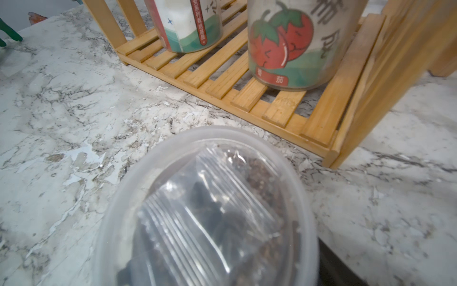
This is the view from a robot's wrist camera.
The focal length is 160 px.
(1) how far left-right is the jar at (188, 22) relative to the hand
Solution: Approximately 4.5 centimeters left.
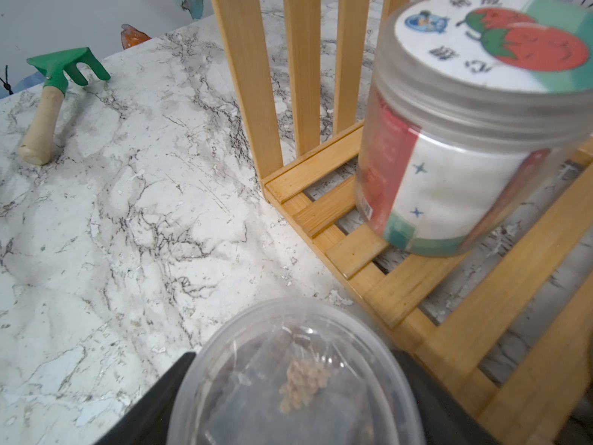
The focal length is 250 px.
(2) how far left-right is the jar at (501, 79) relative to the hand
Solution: Approximately 6.3 centimeters right.
